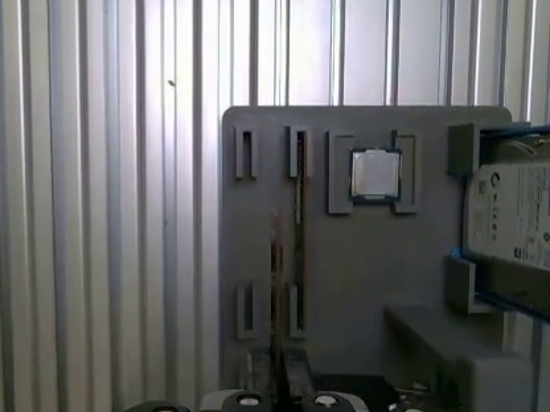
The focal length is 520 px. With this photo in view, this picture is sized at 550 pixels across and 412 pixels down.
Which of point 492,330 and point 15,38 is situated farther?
point 492,330

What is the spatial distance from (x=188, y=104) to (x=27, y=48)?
119 mm

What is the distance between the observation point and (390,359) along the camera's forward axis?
38.5 cm

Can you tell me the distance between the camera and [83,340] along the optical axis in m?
0.369

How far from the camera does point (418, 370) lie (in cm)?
38.8

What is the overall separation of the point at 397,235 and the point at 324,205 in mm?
57

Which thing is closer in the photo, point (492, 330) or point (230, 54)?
point (230, 54)

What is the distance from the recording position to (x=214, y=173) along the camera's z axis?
37.1 centimetres

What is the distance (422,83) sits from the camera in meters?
0.382

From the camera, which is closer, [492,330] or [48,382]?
[48,382]

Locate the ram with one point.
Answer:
[278, 283]

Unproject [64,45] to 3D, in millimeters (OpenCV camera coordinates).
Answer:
(-147, -112, 357)

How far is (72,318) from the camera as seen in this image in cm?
36.9

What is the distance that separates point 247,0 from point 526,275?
252 mm

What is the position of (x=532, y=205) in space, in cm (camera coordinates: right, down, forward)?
(14.2, 0.0, 30.0)

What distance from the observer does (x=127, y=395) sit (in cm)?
37.5

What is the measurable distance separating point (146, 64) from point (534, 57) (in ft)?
0.910

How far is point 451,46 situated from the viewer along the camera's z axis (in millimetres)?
383
